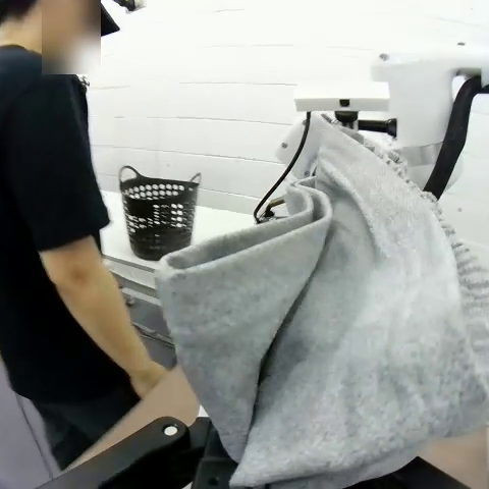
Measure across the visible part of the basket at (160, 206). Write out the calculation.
True size ≈ 23.7 cm
Edge pixels: (151, 260), (160, 179)
Apparent size = √((160 − 151)² + (260 − 179)²) = 81 px
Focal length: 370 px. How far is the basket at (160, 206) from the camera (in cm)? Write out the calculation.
Depth = focal length × true size ÷ apparent size = 370 × 23.7 ÷ 81 = 108.3 cm
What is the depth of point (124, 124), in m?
2.025
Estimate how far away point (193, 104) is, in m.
1.794
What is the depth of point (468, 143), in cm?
124.2
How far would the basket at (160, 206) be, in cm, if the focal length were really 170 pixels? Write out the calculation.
Depth = focal length × true size ÷ apparent size = 170 × 23.7 ÷ 81 = 49.7 cm
